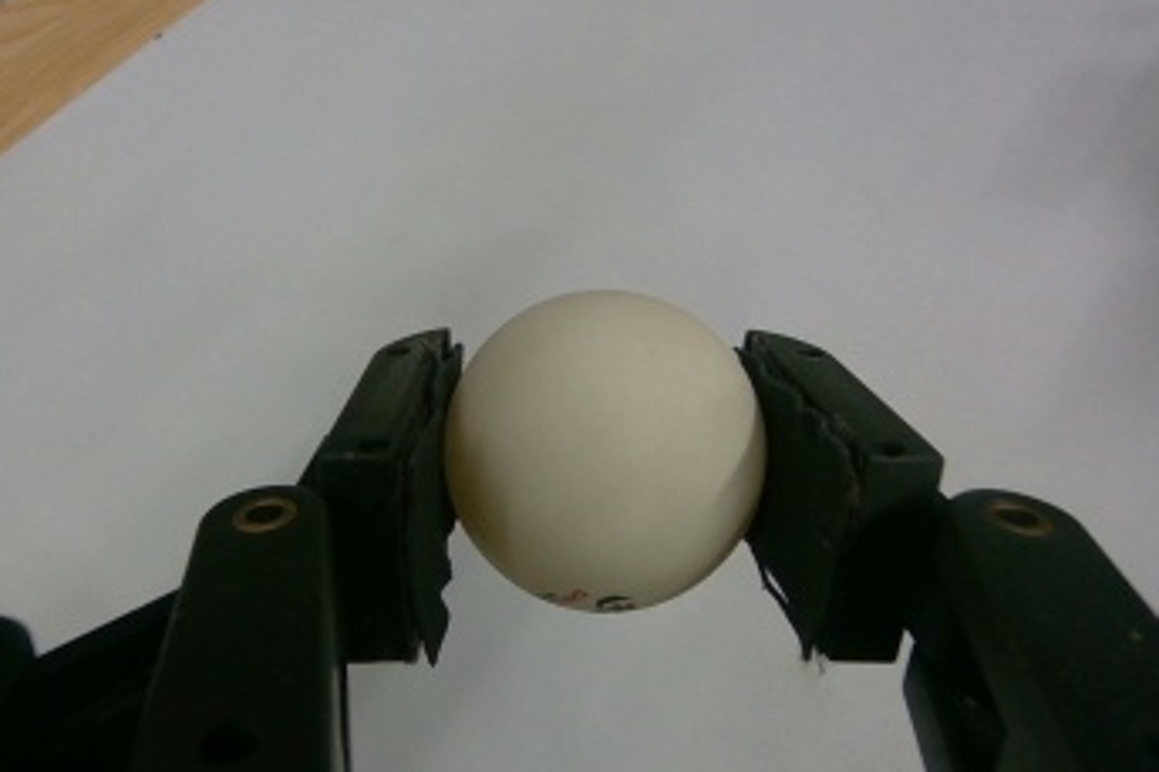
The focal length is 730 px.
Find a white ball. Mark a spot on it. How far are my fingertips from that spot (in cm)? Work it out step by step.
Where the fingertips would meet: pixel (591, 416), depth ≈ 11.4 cm
White ball: pixel (604, 436), depth ≈ 7.4 cm
Ahead = object depth - fingertip depth = 7.4 - 11.4 = -4.0 cm
Right of the fingertips ≈ -0.2 cm
Down from the fingertips ≈ -0.1 cm
Total distance = √(ahead² + right² + down²) = √((-4.0)² + (-0.2)² + (-0.1)²) = 4.0 cm
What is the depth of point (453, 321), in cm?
25.1
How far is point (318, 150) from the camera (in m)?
0.279
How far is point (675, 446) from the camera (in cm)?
7.5
